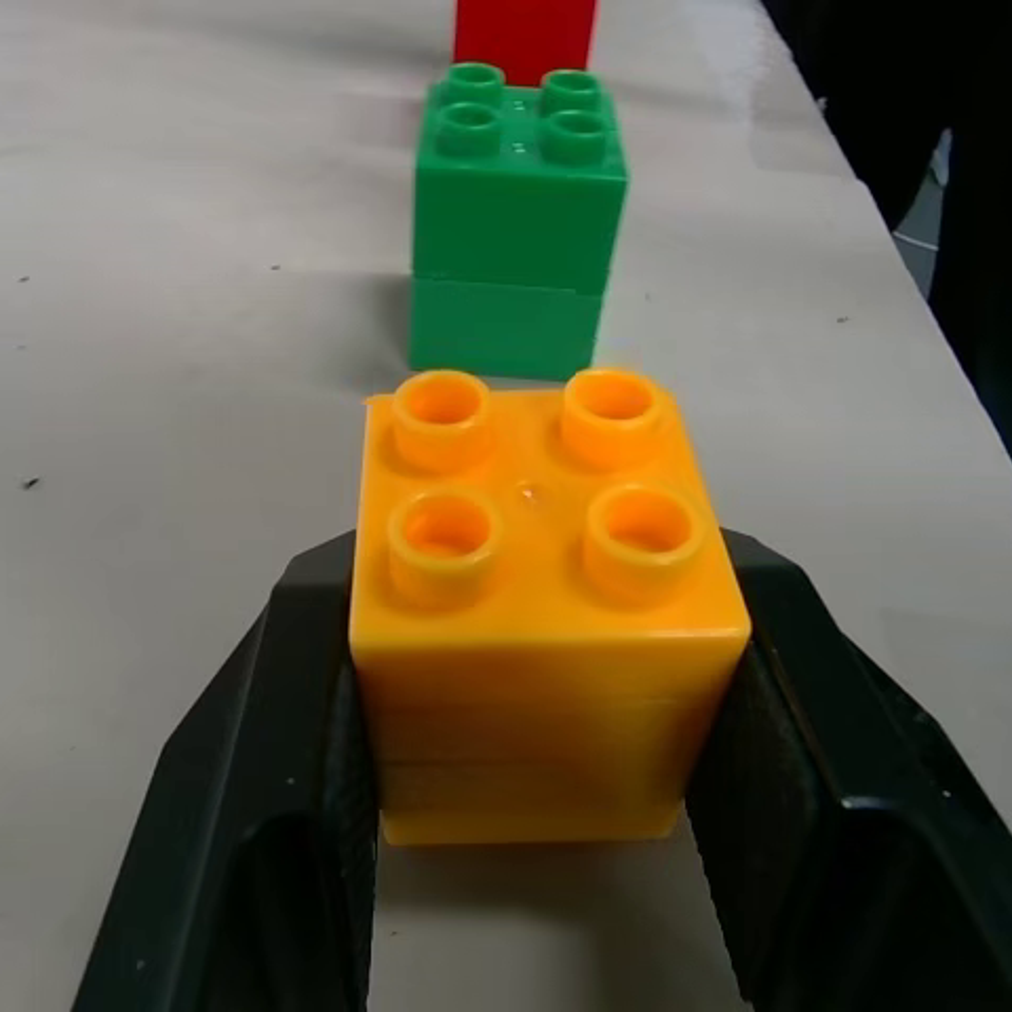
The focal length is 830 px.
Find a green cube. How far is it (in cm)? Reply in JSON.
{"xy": [517, 211], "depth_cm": 11.8}
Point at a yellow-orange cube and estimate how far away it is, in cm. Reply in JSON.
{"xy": [549, 633], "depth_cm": 6.6}
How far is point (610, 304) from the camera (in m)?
0.154
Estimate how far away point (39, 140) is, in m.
0.184
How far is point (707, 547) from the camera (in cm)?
7.2
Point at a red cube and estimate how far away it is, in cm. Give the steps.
Location: (526, 32)
Opposite edges: (454, 43), (591, 43)
Size in the image = 591 − 454 = 137 px
Real size ≈ 2.9 cm
Distance = focal length × real size / size in the image = 830 × 2.9 / 137 = 17.6 cm
